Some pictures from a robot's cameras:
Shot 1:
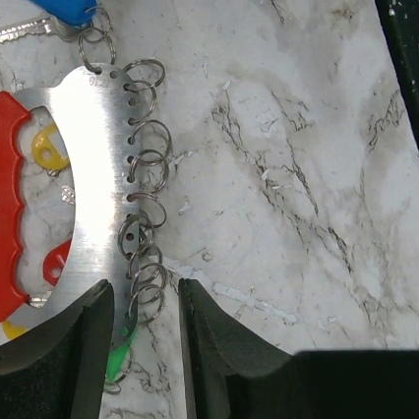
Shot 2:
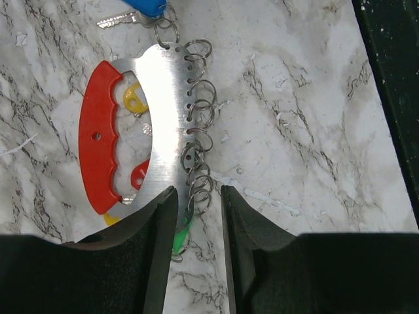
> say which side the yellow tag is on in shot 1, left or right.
left
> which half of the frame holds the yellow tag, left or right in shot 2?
left
